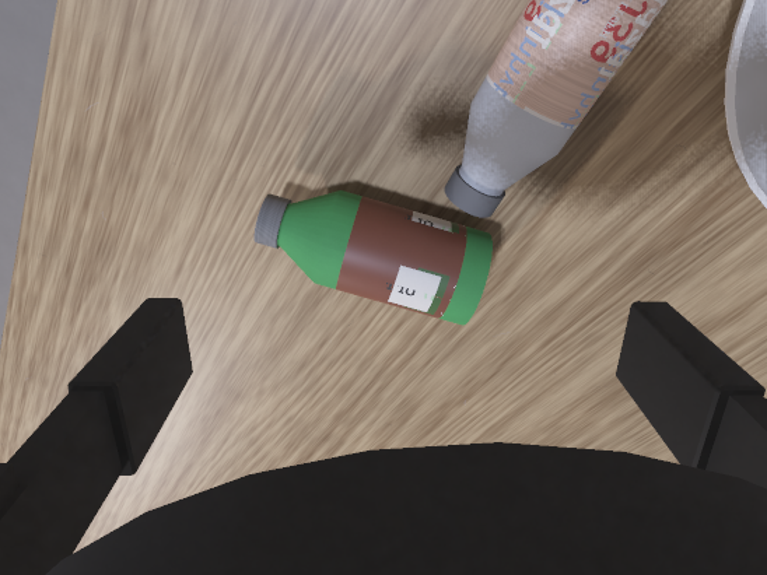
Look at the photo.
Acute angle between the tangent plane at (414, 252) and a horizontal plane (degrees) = 45
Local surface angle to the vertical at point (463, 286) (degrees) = 66
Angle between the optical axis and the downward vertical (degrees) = 39
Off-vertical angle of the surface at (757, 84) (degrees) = 62
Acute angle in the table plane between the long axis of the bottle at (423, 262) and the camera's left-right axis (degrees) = 15
